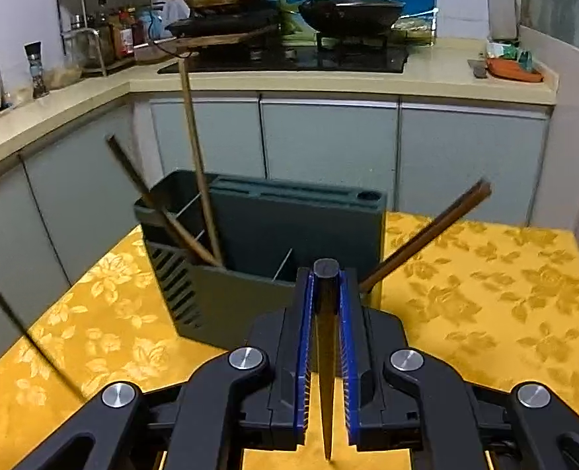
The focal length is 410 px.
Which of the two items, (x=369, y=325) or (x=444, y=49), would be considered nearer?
(x=369, y=325)

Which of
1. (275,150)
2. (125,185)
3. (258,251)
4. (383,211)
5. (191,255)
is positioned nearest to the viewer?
(383,211)

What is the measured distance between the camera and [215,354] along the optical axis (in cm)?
40.6

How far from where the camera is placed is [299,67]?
102.9 cm

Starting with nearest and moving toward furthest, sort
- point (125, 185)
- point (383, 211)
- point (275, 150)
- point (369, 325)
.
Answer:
point (369, 325) → point (383, 211) → point (275, 150) → point (125, 185)

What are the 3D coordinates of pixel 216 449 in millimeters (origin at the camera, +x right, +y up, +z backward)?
(-12, -34, -57)

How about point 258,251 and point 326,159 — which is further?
point 326,159

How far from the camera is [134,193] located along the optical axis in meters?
1.272

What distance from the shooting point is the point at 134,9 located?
138.1cm

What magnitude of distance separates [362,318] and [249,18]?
47.02 inches

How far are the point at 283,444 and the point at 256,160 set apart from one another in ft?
3.610

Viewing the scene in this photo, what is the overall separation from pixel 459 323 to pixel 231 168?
0.898 meters

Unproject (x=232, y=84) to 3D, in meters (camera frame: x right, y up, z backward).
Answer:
(-0.153, 0.389, -1.009)

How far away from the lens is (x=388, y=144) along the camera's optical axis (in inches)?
38.95

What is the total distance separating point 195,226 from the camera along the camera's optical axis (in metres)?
0.351

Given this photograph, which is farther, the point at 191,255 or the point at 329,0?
the point at 329,0

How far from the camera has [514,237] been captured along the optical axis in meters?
0.514

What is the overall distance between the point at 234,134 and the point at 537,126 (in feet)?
2.653

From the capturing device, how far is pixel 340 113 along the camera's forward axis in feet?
3.228

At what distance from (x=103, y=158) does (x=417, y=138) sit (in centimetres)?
88.0

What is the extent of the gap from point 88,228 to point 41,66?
568 millimetres

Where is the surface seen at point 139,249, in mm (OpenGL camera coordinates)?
(-221, -25, -572)

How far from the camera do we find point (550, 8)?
30.97 inches
